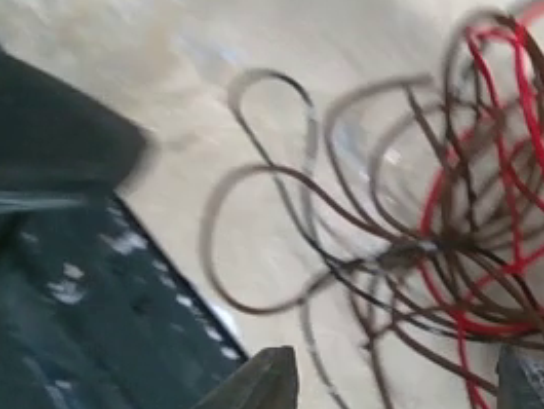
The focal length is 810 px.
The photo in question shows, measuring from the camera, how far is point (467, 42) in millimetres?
222

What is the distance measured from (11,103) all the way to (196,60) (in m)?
0.159

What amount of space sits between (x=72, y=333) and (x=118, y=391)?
0.027 m

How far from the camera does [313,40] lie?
9.75 inches

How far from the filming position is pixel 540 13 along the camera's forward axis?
21.1 cm

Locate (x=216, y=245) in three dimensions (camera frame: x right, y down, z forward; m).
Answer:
(-0.017, 0.013, 0.262)

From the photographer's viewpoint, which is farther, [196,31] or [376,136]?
[196,31]

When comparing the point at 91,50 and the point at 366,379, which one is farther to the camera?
the point at 91,50

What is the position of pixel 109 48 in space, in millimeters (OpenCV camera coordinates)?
(-53, -52, 289)

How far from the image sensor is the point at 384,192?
232mm

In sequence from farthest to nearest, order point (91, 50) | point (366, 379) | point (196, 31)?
point (91, 50) → point (196, 31) → point (366, 379)

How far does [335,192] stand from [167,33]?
0.082 m

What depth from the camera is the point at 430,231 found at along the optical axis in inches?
8.82

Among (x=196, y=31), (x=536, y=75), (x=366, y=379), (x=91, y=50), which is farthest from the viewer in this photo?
(x=91, y=50)

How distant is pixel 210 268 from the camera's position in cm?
26.3

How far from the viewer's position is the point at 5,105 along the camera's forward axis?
0.376 ft

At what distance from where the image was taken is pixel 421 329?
0.224m

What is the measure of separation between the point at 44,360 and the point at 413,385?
0.136 meters

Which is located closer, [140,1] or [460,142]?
[460,142]

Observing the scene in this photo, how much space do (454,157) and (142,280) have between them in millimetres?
113

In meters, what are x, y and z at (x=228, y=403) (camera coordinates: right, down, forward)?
(-0.006, 0.027, 0.112)

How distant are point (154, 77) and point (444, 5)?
0.334 ft

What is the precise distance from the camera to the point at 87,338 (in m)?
0.283
